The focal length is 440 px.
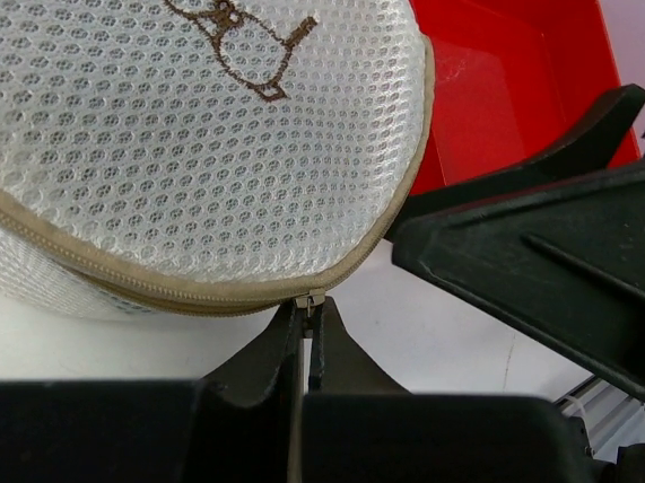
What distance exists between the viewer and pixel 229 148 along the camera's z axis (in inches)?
4.63

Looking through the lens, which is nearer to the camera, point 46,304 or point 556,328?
point 556,328

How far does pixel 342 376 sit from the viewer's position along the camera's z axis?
0.081 meters

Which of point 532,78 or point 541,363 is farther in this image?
point 532,78

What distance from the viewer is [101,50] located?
10.1 cm

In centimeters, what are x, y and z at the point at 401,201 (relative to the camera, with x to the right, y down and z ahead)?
(2.7, -1.4, 15.1)

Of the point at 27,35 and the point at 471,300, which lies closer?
the point at 27,35

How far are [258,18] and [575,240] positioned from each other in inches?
4.26

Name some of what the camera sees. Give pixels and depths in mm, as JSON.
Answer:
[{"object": "beige zip", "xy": [141, 286], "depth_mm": 100}]

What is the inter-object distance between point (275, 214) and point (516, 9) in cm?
59.5

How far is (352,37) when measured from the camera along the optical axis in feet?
0.493

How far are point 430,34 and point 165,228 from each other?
1.475 ft

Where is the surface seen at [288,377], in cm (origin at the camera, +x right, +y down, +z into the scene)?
(-0.6, 2.5, 8.2)

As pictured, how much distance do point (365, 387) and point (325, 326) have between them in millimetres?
35

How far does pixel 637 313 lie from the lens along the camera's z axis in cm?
12.1

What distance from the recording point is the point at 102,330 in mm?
230

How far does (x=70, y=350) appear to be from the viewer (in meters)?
0.219

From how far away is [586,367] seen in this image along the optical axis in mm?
115
